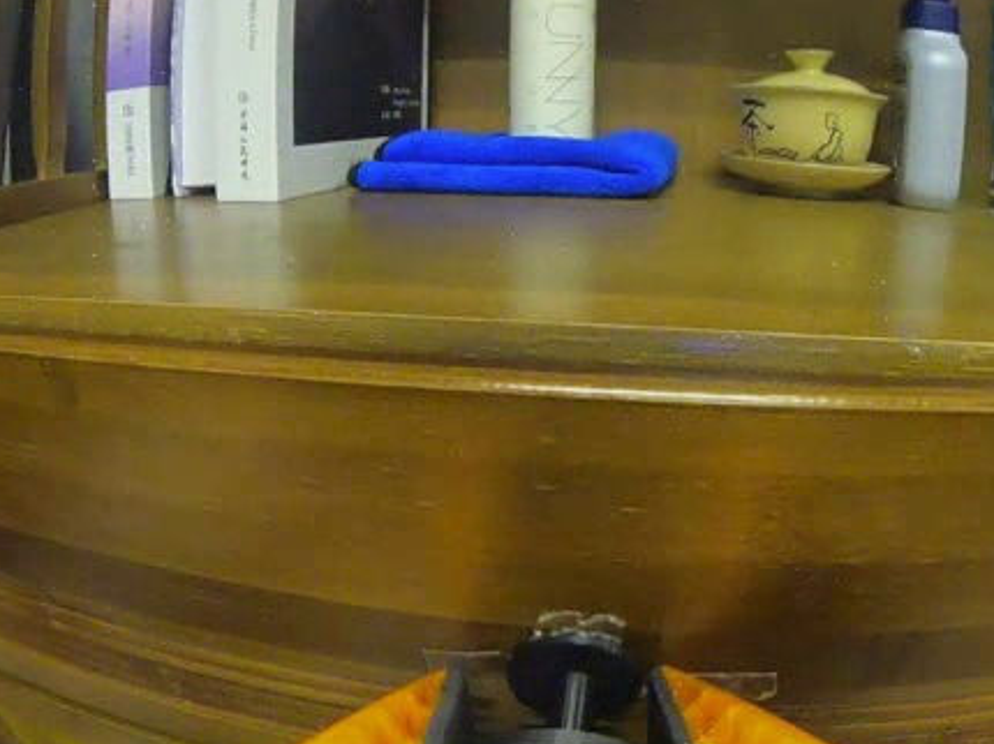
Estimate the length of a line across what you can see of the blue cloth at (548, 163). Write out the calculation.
True size ≈ 14.2 cm
Edge pixels: (361, 162), (676, 165)
Apparent size = √((676 - 361)² + (165 - 162)²) = 315 px
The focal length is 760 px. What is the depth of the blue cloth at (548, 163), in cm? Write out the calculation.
Distance = focal length · true size / apparent size = 760 · 14.2 / 315 = 34.3 cm
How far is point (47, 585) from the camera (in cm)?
14.9
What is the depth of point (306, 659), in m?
0.144
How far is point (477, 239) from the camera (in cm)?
20.7
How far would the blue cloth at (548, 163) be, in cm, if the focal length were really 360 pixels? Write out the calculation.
Distance = focal length · true size / apparent size = 360 · 14.2 / 315 = 16.2 cm
